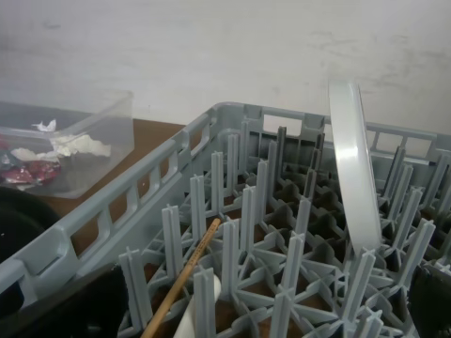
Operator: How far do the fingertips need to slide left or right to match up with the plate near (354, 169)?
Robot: 6.2cm to the right.
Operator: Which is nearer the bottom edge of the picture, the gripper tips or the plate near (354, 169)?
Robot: The gripper tips.
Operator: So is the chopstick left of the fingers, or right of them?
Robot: Left.
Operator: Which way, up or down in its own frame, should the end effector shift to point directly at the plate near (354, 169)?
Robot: Down.
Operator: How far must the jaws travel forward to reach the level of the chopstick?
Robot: ~13.5cm.
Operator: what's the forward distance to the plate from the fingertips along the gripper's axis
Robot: ~13.3cm.
